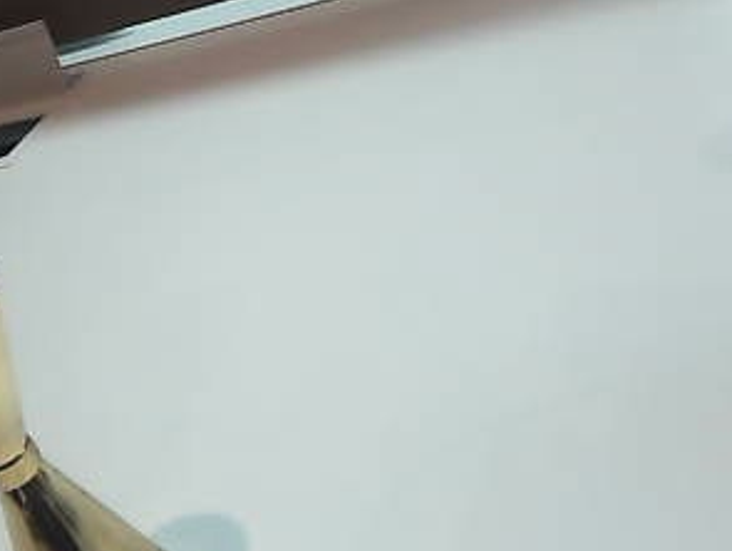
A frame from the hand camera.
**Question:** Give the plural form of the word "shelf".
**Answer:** The plural of "shelf" is "shelves".

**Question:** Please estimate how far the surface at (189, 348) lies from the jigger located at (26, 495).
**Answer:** 160 millimetres

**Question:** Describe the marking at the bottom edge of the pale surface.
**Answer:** It is a faint, rounded blue-green patch, partly cut off by the bottom of the photo.

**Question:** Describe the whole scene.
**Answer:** A pale, mostly empty surface fills most of the view. A shiny gold-coloured object with a narrow waist is partly visible at the lower left, and a dark object with a bright, light-coloured edge runs along the top left. A soft pinkish-brown shadow falls just below that edge.

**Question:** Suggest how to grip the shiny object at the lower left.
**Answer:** Grasp it gently around its narrow waist.

